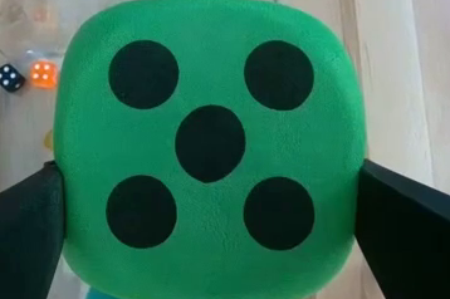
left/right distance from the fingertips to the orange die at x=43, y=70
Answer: Left by 0.100 meters
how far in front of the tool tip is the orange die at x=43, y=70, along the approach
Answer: 0.172 meters
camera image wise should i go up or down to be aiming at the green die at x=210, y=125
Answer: Up
